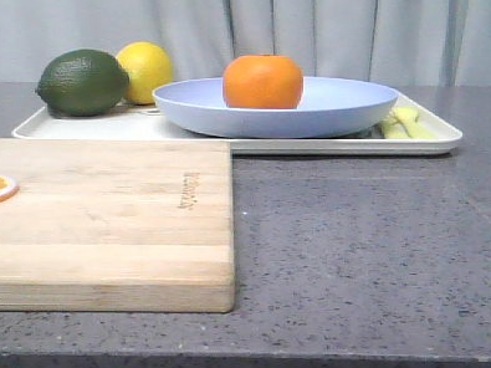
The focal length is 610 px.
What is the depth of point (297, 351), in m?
0.245
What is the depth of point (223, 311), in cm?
26.9
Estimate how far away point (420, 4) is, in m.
0.810
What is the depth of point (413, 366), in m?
0.245
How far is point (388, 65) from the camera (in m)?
0.817
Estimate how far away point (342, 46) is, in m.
0.808
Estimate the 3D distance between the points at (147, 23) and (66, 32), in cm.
11.5
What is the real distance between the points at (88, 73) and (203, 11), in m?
0.276
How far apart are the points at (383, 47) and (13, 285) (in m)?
0.687
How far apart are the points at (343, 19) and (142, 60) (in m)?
0.303
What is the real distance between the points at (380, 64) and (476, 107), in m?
0.148
